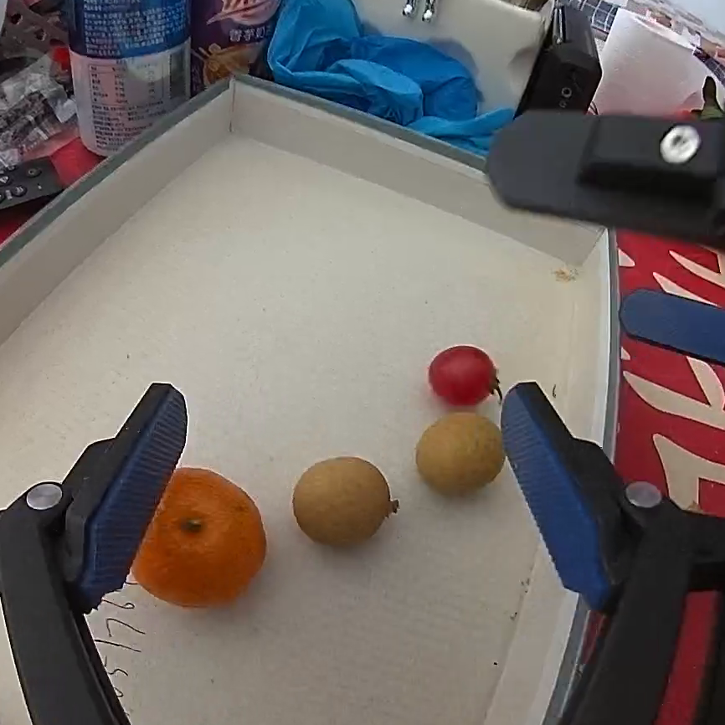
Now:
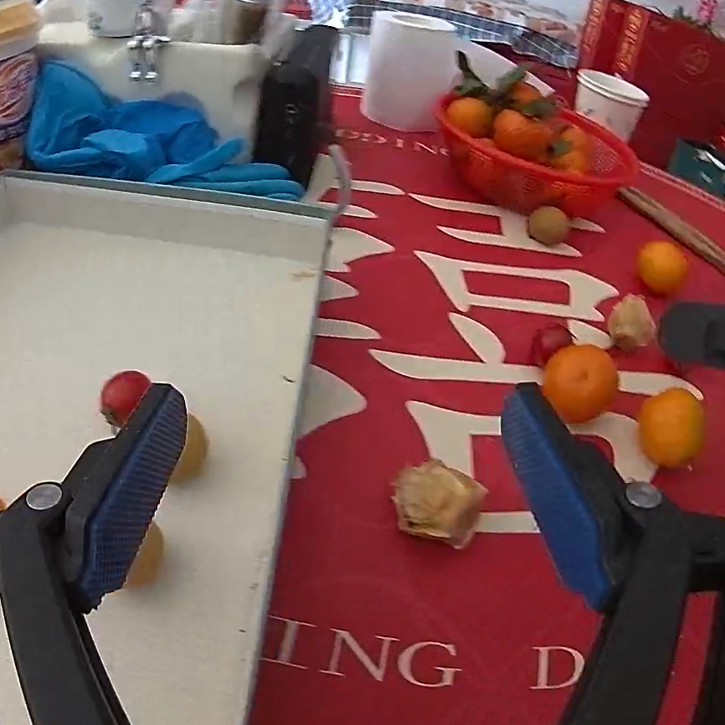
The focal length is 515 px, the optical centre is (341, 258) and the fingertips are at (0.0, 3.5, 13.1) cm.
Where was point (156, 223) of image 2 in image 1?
[413, 177]
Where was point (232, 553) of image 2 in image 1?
[494, 575]
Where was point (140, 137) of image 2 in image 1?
[407, 79]
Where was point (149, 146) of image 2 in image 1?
[417, 91]
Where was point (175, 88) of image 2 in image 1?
[448, 35]
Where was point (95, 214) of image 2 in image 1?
[344, 150]
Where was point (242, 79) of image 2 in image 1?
[524, 47]
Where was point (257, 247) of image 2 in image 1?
[518, 233]
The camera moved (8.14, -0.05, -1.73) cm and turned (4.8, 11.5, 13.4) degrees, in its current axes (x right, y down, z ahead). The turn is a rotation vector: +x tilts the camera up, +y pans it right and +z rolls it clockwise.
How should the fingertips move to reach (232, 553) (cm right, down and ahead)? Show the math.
Match in image 1: (494, 575)
Lens distortion: too large to triangulate
Depth ~ 15.2 cm
Right of the camera ~ -3.7 cm
Down from the camera ~ 10.0 cm
From the fingertips = (right, down, depth) - fingertips = (-3.7, 10.0, 15.2) - (0.0, 3.5, 13.1) = (-3.7, 6.5, 2.1) cm
Between the fingers? no
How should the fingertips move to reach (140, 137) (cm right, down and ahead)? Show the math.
Match in image 1: (407, 79)
Lens distortion: too large to triangulate
Depth ~ 28.6 cm
Right of the camera ~ -12.1 cm
Down from the camera ~ -7.2 cm
From the fingertips = (right, down, depth) - fingertips = (-12.1, -7.2, 28.6) - (0.0, 3.5, 13.1) = (-12.1, -10.7, 15.5) cm
Between the fingers? no
